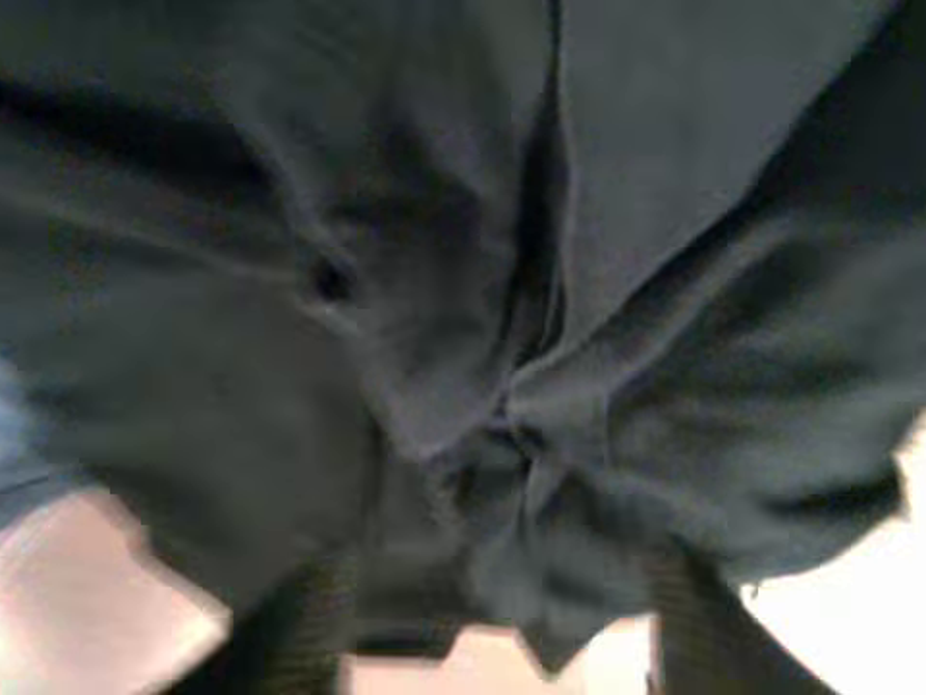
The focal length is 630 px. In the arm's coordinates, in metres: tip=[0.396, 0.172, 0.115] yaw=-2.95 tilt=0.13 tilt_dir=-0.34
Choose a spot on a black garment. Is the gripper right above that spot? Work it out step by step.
Black garment: pixel (500, 290)
Where the gripper would land: (502, 407)
Gap right in the image ~ -0.002 m
Gap up in the image ~ 0.028 m
Image right, in the arm's axes = (cos(yaw), sin(yaw)) = (cos(-2.95), sin(-2.95)) = (-0.982, -0.190)
Image up, in the arm's axes = (-sin(yaw), cos(yaw)) = (0.190, -0.982)
Move = gap right * image right + gap up * image up = -0.002 * (-0.982, -0.190) + 0.028 * (0.190, -0.982) = (0.007, -0.027) m
New position = tip + move = (0.396, 0.172) + (0.007, -0.027) = (0.403, 0.145) m
Distance to move = sqrt(0.007**2 + (-0.027)**2) = 0.028 m
Lined up (within 0.02 m)? 0.028 >= 0.02, so no
